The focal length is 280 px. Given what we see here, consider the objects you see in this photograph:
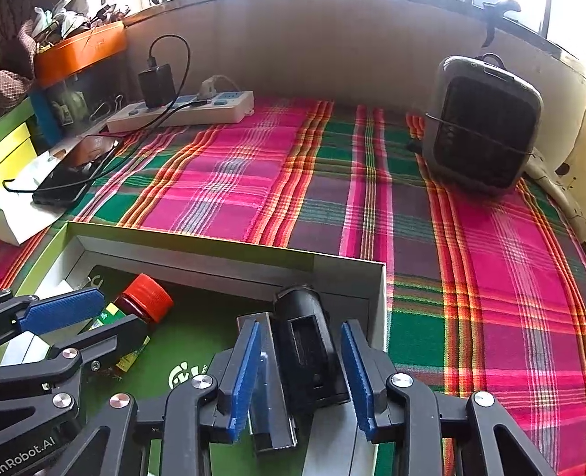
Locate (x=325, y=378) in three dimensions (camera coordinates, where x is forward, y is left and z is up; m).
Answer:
(0.112, -0.014, -0.062)

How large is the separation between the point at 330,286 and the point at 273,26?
1.451 feet

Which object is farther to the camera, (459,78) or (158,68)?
(158,68)

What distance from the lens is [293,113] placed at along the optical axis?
14.63 inches

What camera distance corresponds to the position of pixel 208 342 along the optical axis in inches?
5.71

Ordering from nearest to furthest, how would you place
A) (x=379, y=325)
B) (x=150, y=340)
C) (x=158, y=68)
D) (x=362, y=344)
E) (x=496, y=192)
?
(x=362, y=344) < (x=379, y=325) < (x=150, y=340) < (x=496, y=192) < (x=158, y=68)

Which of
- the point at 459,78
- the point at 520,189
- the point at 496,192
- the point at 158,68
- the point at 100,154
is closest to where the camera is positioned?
the point at 459,78

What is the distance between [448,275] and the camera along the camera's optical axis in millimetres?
176

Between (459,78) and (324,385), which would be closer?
(324,385)

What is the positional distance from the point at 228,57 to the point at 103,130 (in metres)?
0.270

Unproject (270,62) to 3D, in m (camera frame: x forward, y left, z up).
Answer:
(0.415, 0.039, 0.304)

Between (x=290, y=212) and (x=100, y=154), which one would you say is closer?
(x=290, y=212)

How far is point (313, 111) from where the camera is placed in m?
0.380

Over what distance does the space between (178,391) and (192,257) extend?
104 millimetres

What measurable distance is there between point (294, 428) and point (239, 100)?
380mm

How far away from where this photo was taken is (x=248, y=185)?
0.249m

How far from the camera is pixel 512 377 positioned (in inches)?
4.67

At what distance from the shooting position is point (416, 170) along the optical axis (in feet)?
0.891

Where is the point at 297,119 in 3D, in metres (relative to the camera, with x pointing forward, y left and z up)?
(0.355, -0.006, 0.160)

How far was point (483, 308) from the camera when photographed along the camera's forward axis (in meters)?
0.156

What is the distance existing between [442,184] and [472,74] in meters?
0.119

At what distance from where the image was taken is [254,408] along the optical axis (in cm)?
11.1

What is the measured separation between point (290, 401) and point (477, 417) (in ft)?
0.280
